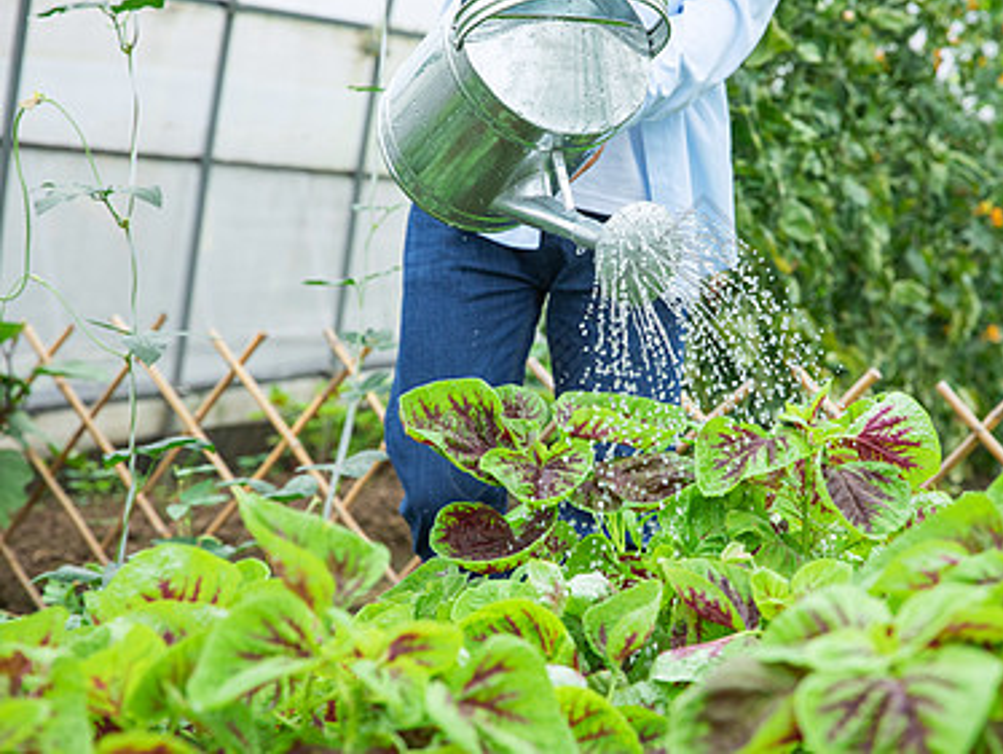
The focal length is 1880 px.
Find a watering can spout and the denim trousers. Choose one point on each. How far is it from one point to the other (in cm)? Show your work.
Watering can spout: pixel (551, 218), depth ≈ 201.0 cm
Denim trousers: pixel (497, 339), depth ≈ 259.7 cm
Difference in the image plane ≈ 15.5 cm
Depth difference = 259.7 - 201.0 = 58.7 cm
Distance = √(difference in the image plane² + depth difference²) = √(15.5² + 58.7²) = 60.7 cm
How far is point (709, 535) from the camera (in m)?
1.787
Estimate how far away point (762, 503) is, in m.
1.798
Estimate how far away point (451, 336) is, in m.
2.556
